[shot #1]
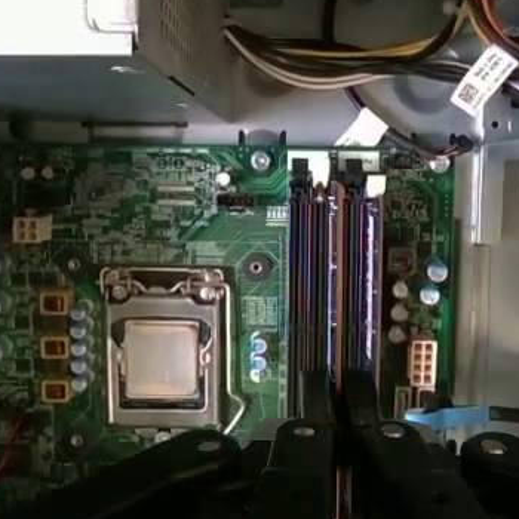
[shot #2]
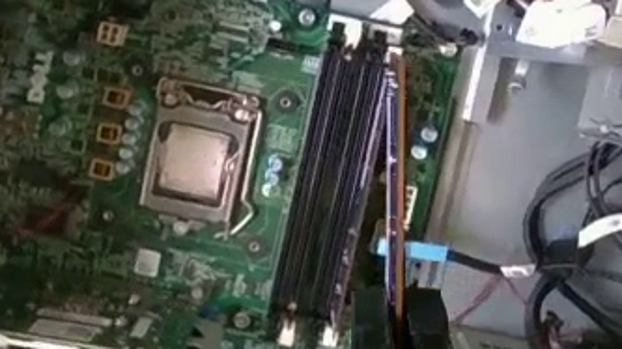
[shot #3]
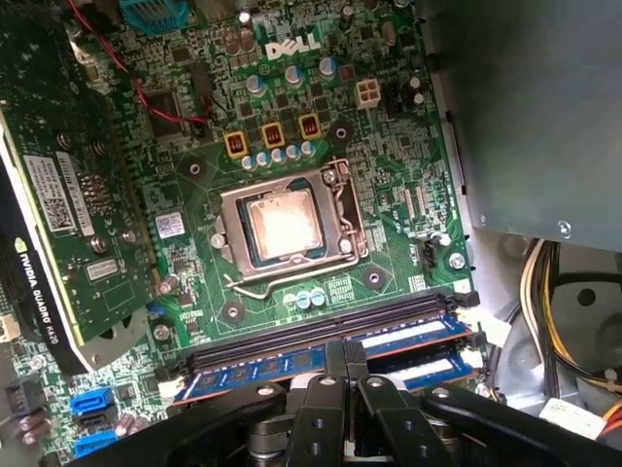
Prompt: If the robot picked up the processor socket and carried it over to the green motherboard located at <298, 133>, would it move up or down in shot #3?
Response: up

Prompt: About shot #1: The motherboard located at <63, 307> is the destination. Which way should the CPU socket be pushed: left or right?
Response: left

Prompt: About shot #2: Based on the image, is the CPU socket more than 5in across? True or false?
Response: false

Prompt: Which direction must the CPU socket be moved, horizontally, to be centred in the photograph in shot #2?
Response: right

